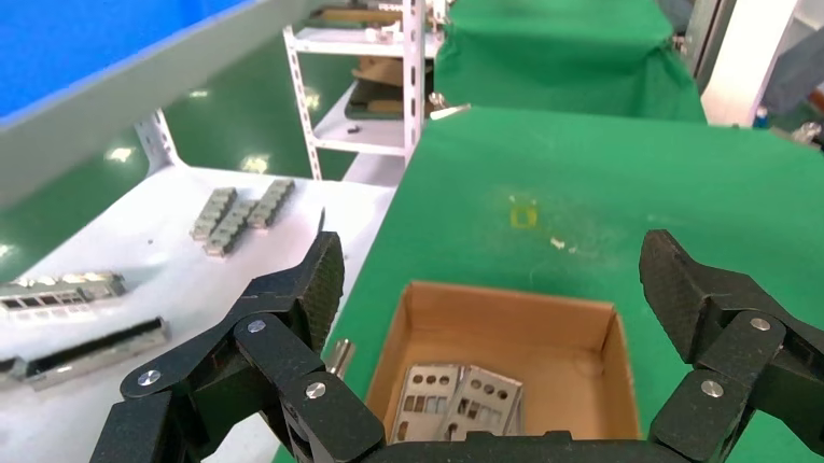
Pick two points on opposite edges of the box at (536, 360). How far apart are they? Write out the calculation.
Actual span ≈ 18.9 cm
Edges: (379, 360), (627, 360)
Apparent span = 627 - 379 = 248 px
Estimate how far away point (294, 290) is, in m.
0.120
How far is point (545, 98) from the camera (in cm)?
126.7
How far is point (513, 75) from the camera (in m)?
1.263
